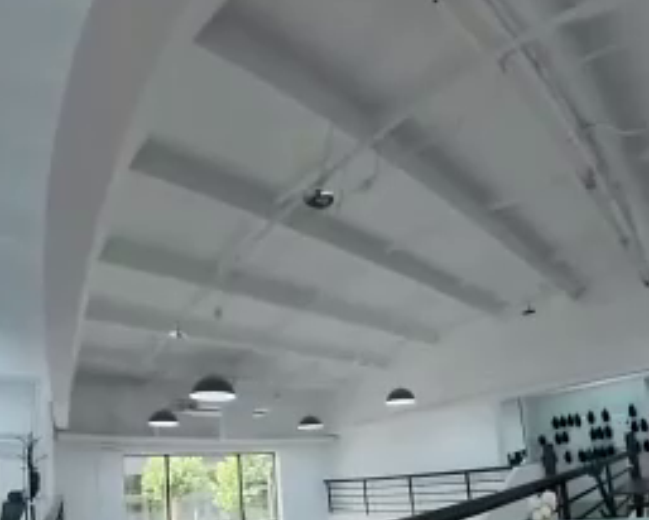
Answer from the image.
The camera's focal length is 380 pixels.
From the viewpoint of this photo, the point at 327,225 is 3.95 metres away.
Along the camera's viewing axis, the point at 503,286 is 4.86 metres out.
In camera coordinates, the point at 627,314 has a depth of 3.91 metres.
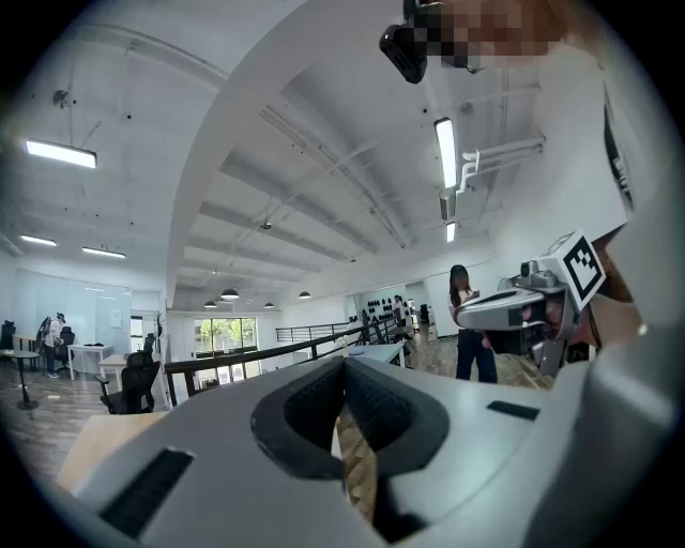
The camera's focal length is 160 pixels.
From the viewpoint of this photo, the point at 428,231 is 4.45 metres away.
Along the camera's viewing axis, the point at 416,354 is 3.31 metres out.
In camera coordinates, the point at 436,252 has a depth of 4.63 metres.
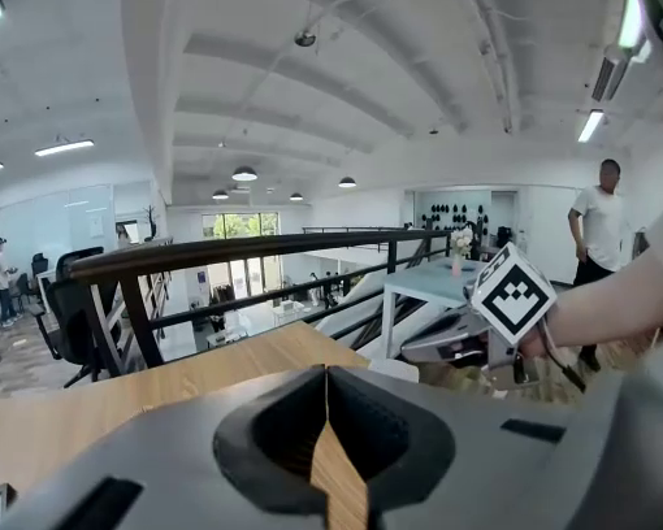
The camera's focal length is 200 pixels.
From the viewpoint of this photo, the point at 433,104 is 2.96 metres away.
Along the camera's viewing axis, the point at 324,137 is 4.23 metres out.
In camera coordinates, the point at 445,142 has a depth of 3.94 metres.
